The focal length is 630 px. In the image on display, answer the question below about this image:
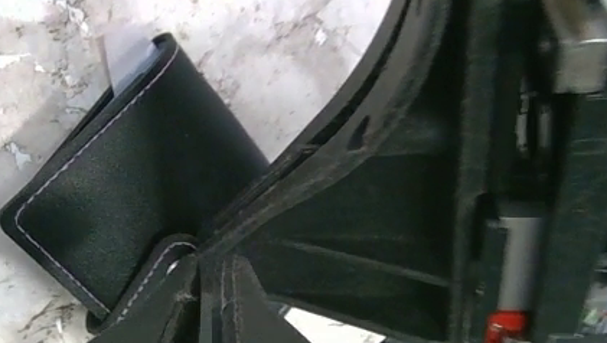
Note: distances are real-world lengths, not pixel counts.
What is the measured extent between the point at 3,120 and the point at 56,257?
0.133 ft

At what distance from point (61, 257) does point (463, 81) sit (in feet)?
0.37

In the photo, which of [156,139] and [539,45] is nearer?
[539,45]

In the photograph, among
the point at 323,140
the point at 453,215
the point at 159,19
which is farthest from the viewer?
the point at 159,19

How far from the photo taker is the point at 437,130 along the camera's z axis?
5.37 inches

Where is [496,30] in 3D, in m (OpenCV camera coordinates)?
(0.034, -0.025, 0.115)

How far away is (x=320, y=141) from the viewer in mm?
168

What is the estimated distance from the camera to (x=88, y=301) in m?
0.17

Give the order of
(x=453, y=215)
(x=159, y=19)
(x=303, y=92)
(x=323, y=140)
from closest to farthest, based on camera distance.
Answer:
1. (x=453, y=215)
2. (x=323, y=140)
3. (x=159, y=19)
4. (x=303, y=92)

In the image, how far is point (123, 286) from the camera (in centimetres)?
18.0

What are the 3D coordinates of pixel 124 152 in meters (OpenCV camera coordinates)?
(-0.051, -0.006, 0.174)

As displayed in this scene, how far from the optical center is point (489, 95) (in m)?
0.12

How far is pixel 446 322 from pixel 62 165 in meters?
0.11

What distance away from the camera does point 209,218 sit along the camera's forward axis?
19.7 cm

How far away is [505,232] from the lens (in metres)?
0.13

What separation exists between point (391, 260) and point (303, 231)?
0.02 metres

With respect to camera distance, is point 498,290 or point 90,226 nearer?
point 498,290

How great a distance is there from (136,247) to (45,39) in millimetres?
65

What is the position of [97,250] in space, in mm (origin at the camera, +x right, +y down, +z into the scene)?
(-59, 22, 172)

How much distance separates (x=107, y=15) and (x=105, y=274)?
0.252 ft

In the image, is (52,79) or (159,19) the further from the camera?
(159,19)

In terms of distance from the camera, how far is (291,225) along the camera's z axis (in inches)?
6.57

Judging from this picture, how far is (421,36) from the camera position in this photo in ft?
0.39
